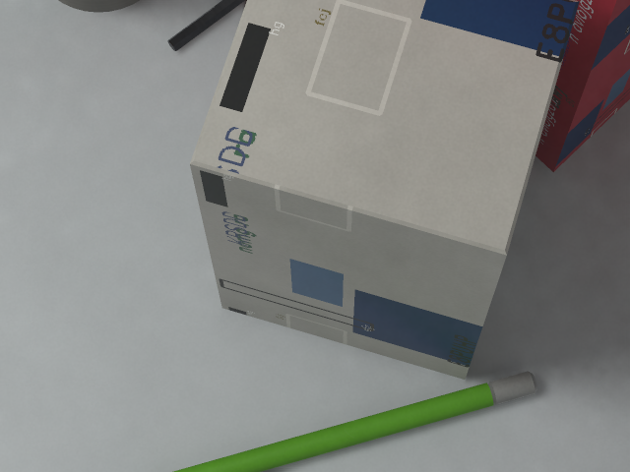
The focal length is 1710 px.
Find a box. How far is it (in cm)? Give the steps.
Position in the image: (376, 165)
Edge pixels: (211, 102), (525, 191)
Apparent size = sqrt((525 - 211)^2 + (191 - 102)^2) = 326 px
True size ≈ 7.8 cm
Depth = focal length * true size / apparent size = 1710 * 7.8 / 326 = 40.9 cm
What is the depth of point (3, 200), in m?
0.545
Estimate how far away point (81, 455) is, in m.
0.520
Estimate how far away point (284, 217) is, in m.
0.426
